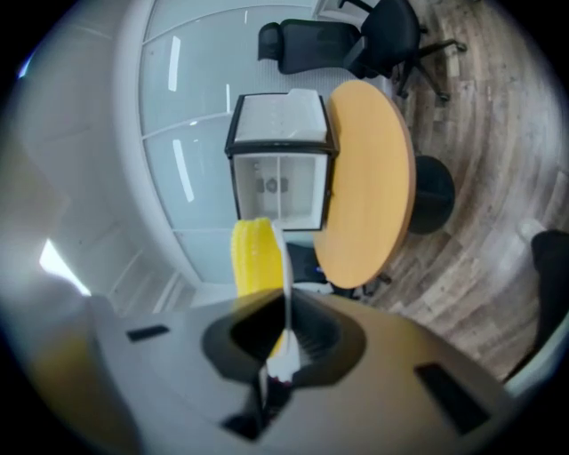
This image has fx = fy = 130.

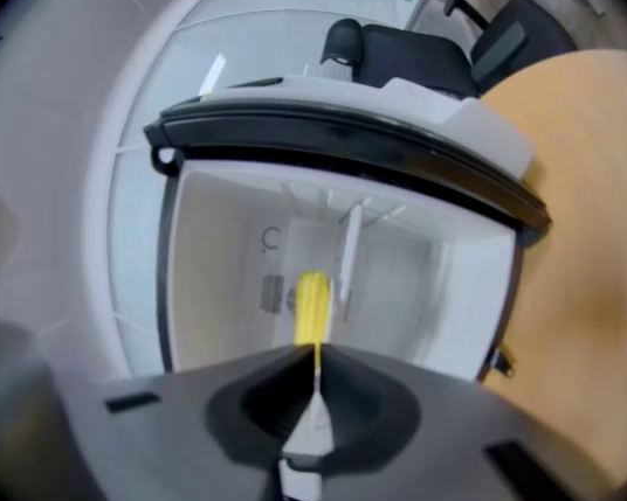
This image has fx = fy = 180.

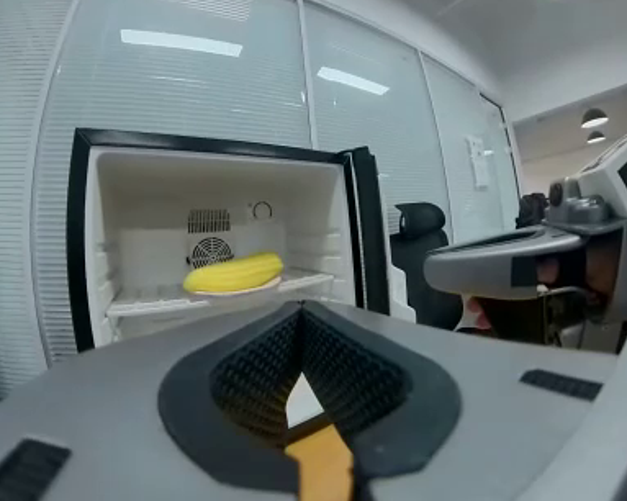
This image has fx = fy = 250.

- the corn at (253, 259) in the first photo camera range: 0.116m.
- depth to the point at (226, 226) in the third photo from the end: 1.360m.
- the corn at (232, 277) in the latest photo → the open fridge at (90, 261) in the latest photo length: 0.183m.
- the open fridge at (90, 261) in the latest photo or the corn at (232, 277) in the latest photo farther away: The corn.
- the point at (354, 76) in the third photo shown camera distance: 1.097m.
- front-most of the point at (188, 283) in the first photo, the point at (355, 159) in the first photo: The point at (355, 159) in the first photo.
